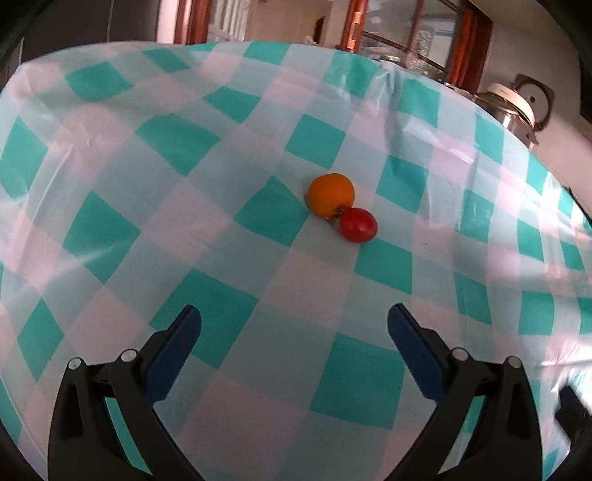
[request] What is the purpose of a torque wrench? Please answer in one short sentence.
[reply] A torque wrench tightens a fastener to a specified torque.
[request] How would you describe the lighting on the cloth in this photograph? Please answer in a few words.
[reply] Bright, soft and fairly even.
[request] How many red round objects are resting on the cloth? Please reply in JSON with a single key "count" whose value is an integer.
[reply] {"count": 1}
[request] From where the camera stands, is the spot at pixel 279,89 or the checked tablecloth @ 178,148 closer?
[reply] the checked tablecloth @ 178,148
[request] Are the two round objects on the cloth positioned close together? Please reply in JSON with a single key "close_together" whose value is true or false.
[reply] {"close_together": true}
